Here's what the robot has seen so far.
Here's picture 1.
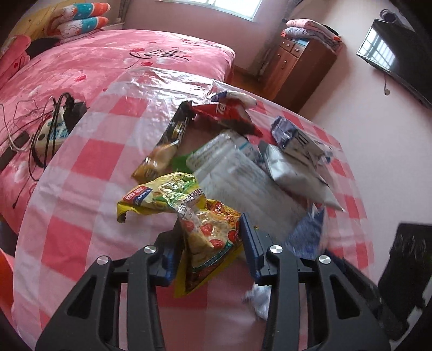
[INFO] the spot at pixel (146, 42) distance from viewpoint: 726 millimetres
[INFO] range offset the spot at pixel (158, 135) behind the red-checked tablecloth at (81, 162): 55 millimetres
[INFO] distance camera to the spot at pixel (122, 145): 181 millimetres
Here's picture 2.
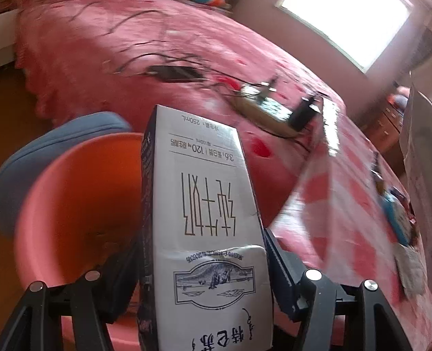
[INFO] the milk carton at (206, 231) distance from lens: 84 millimetres
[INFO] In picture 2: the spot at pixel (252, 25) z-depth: 2306 millimetres
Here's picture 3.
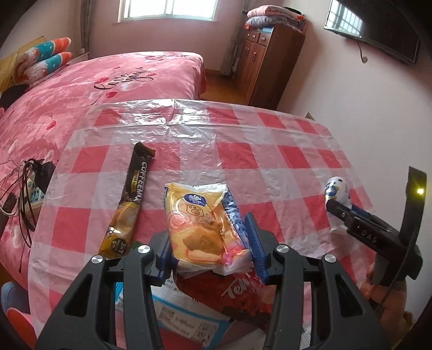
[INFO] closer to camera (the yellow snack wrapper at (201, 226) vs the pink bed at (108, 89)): the yellow snack wrapper
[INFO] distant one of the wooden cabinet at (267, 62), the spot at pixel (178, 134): the wooden cabinet at (267, 62)
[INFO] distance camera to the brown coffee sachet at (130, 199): 162 millimetres
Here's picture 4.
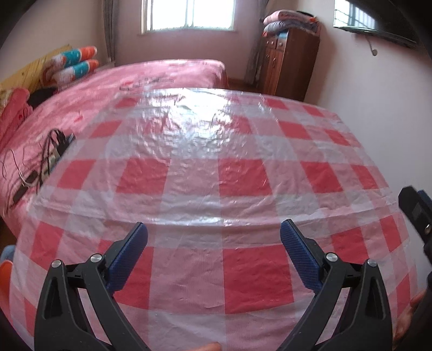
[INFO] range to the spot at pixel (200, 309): 92 millimetres
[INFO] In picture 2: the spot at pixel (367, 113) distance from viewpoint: 2078 millimetres
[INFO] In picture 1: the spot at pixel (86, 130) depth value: 174 millimetres
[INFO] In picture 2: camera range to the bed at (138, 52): 406 millimetres
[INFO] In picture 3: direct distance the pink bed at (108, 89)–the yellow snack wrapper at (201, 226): 724 millimetres
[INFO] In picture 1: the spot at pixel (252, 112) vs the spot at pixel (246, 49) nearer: the spot at pixel (252, 112)
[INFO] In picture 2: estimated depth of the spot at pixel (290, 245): 154 millimetres
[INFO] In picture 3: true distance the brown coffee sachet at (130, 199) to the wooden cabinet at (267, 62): 1507 millimetres
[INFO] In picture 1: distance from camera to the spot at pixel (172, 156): 180 millimetres
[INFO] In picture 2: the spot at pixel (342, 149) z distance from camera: 318 millimetres
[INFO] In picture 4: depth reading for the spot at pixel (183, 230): 137 millimetres
